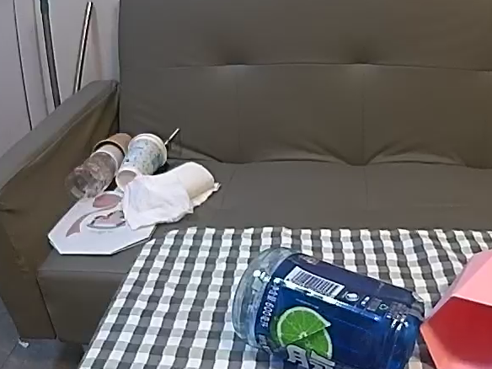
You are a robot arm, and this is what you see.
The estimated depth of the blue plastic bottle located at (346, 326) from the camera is 29.5 centimetres.
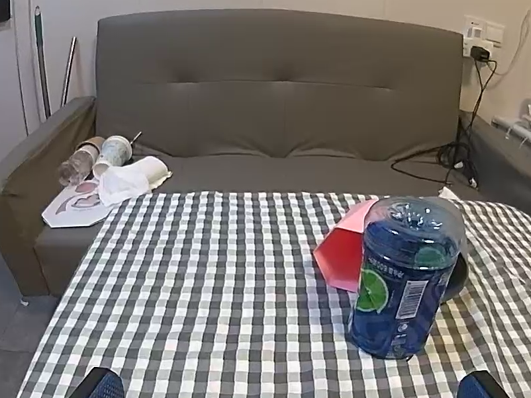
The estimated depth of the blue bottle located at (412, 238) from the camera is 25.4 centimetres.
